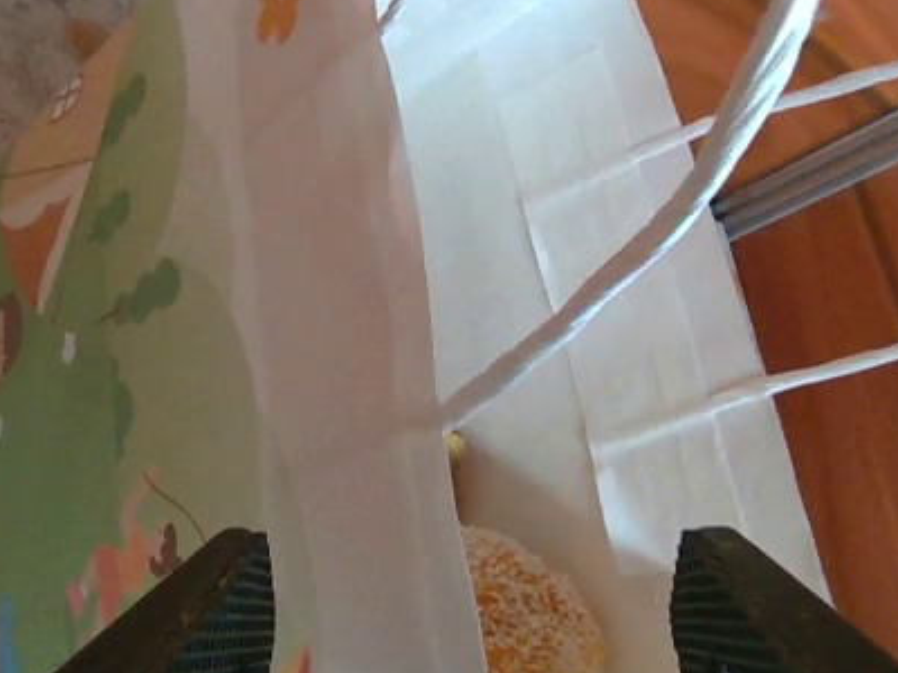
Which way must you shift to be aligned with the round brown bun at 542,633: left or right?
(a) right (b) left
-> a
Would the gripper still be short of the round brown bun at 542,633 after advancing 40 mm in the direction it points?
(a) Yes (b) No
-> a
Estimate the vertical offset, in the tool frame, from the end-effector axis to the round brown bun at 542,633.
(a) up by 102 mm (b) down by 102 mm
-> b
